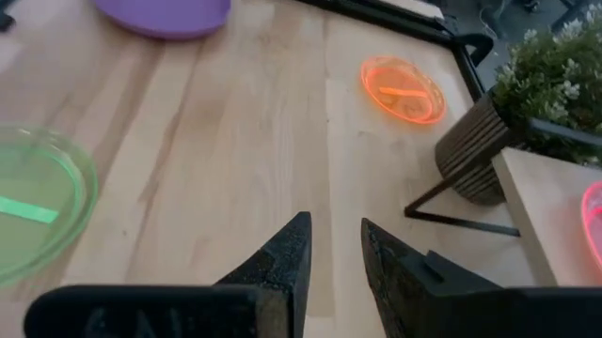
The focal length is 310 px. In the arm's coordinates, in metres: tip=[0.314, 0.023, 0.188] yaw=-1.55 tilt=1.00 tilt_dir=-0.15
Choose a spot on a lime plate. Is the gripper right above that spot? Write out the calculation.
Lime plate: pixel (49, 179)
Going straight down, the gripper lands at: (255, 318)
Gap right in the picture: about -0.202 m
Gap up in the picture: about 0.105 m
Picture right, in the arm's axes = (cos(yaw), sin(yaw)) = (cos(-1.55), sin(-1.55)) = (0.021, -1.000)
Picture up, in the arm's axes = (-sin(yaw), cos(yaw)) = (1.000, 0.021)
Move = gap right * picture right + gap up * picture up = -0.202 * (0.021, -1.000) + 0.105 * (1.000, 0.021) = (0.101, 0.204) m
Target = tip + move = (0.314, 0.023) + (0.101, 0.204) = (0.415, 0.227) m
Distance to move = sqrt(0.101^2 + 0.204^2) = 0.228 m
Lined up (within 0.02 m)? 0.228 >= 0.02, so no
